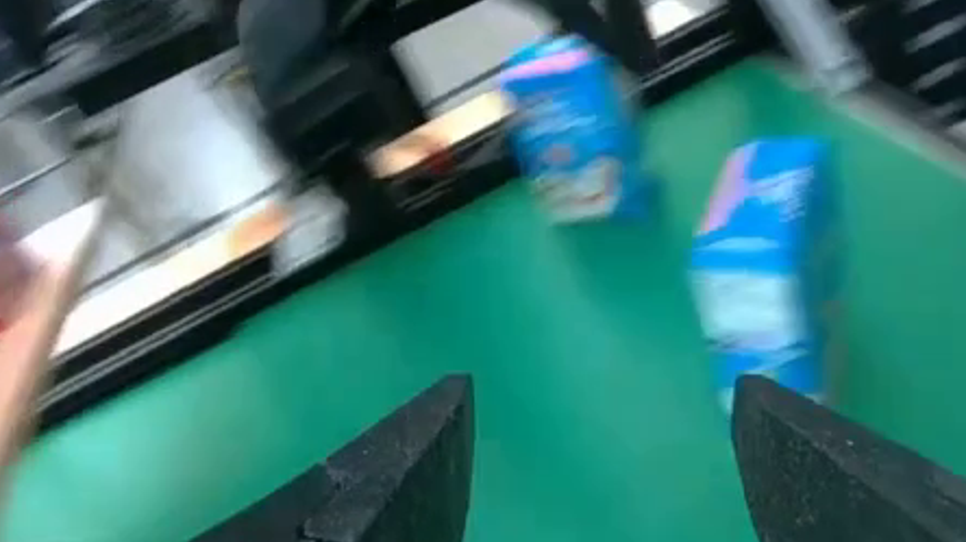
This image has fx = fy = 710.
> How far does the TCP still need to travel forward to reach the level of the blue box seen at (575,140)?
37.3 cm.
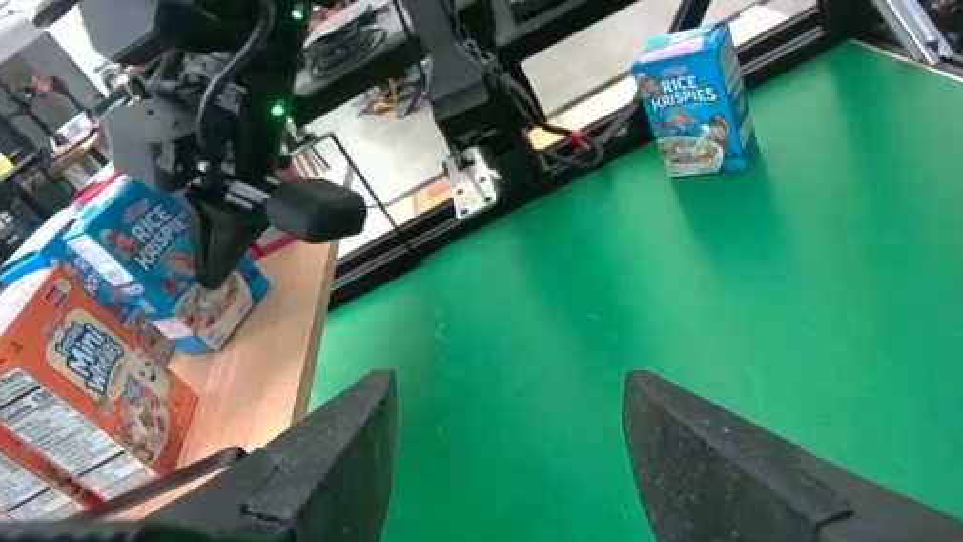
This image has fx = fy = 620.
> How far does the TCP still need to travel forward to reach the level of the orange box seen at (50,369)?
18.3 cm.
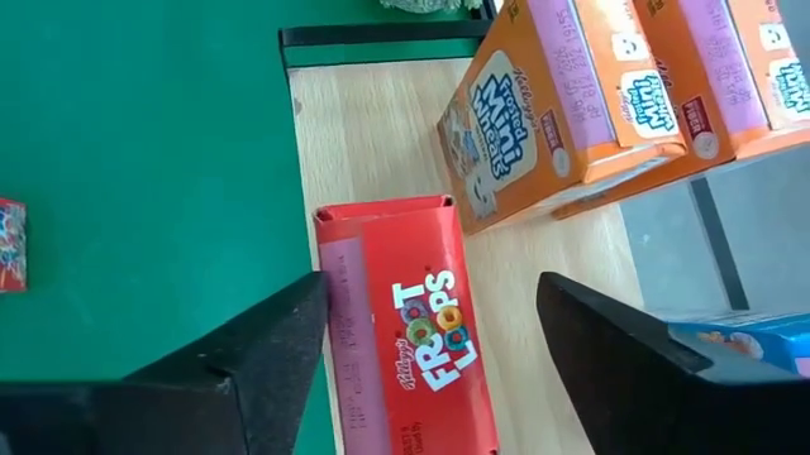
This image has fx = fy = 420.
> How far does the TCP still need to travel forward to reach the level of the orange box seen at (558,125)?
4.4 cm.
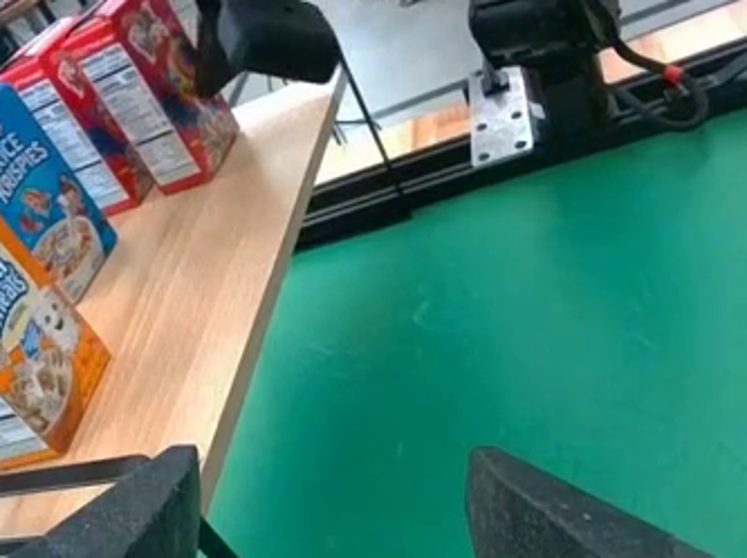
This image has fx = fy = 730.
> How far does the TCP still need to travel forward to reach the level of the red box seen at (41,72)?
40.4 cm.
